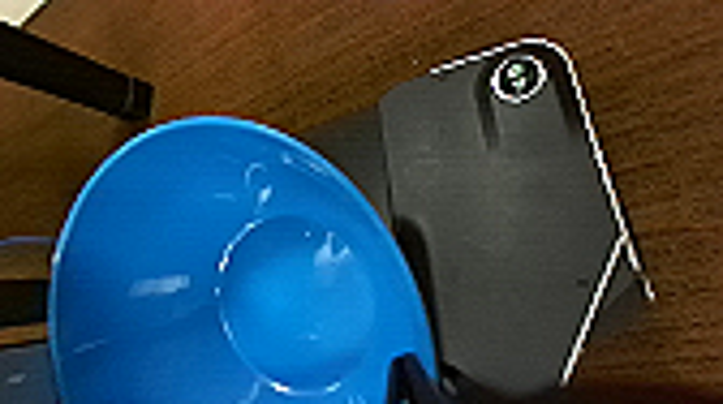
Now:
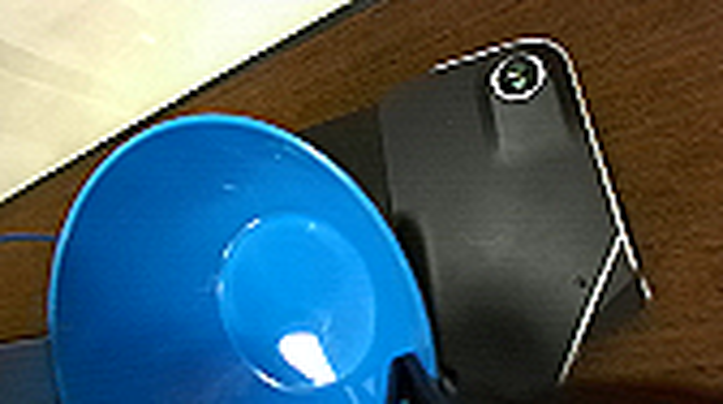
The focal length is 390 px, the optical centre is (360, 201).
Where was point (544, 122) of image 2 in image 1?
[544, 124]
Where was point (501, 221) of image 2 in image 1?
[501, 224]
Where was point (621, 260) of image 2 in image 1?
[622, 264]
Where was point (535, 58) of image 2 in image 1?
[535, 58]
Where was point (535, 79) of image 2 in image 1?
[535, 79]
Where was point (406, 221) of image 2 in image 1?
[407, 225]
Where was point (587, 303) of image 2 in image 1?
[587, 309]
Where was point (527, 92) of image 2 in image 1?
[527, 92]
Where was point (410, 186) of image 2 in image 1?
[410, 189]
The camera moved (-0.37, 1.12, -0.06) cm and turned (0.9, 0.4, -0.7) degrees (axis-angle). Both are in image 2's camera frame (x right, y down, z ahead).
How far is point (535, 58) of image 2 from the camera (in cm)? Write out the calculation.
Match in image 1: (535, 58)
Lens distortion: small
Without the rotation = (535, 58) rotated by (-0.9, -0.4, 0.7) degrees = (532, 67)
Shift in y = 67 - 58 = 9 px, too small to triangulate
Depth ~ 43.6 cm
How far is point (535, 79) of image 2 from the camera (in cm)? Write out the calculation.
Match in image 1: (535, 79)
Lens distortion: small
Without the rotation = (535, 79) rotated by (-0.9, -0.4, 0.7) degrees = (532, 88)
Shift in y = 88 - 79 = 9 px, too small to triangulate
Depth ~ 43.5 cm
